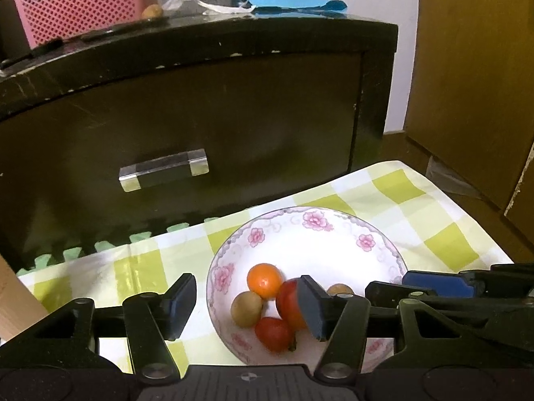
Were this image turned on its side counterclockwise, would the metal handle be shown above or below the red tomato at pixel 274,333?
A) above
B) below
Answer:
B
If the left and right halves of the photo were swapped, would the metal handle end up in the right half?
A) yes
B) no
Answer:
A
